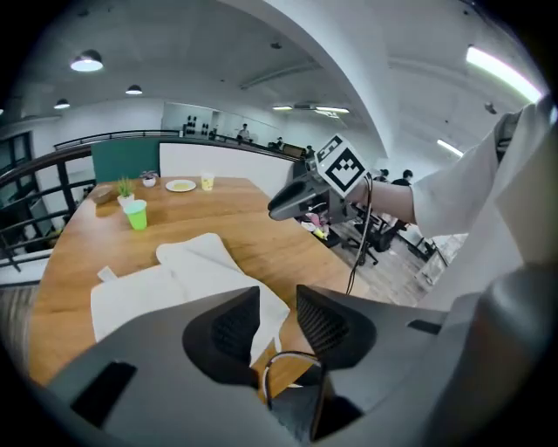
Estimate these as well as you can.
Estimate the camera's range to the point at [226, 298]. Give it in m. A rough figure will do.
Its depth is about 0.07 metres.

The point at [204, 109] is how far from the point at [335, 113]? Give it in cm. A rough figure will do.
491 centimetres

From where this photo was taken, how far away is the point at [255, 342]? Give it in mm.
Looks like 192 millimetres.

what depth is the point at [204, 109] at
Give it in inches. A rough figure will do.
That's 152 inches.

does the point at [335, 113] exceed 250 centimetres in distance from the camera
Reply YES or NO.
YES

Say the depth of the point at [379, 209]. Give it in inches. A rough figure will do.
Around 9 inches.

